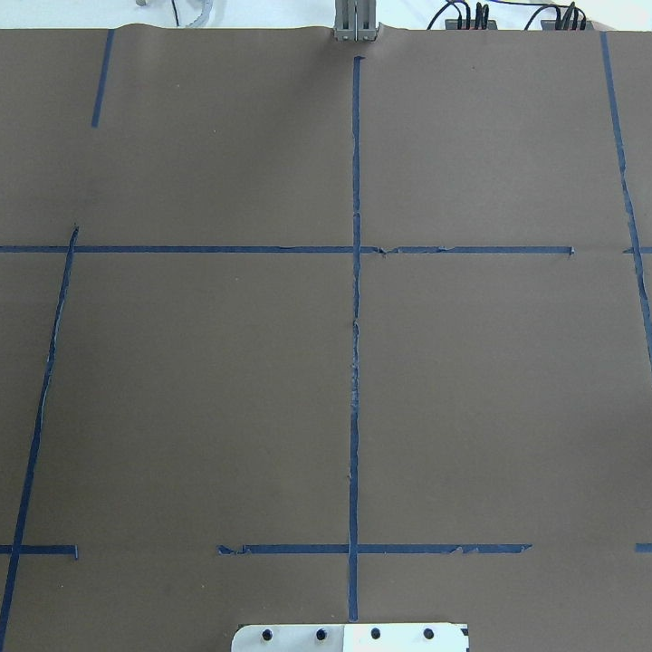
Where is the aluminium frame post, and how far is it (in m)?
(354, 20), 0.992 m
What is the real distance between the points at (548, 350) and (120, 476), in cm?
57.3
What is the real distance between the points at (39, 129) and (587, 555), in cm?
98.2
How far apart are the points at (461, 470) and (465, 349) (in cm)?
15.9
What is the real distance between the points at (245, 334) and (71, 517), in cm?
30.5
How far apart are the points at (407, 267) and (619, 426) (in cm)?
35.1
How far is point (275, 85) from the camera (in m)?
0.994
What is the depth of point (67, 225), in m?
0.903
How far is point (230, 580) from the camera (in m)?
0.741
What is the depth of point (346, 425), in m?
0.808
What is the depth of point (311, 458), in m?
0.792
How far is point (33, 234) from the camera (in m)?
0.900
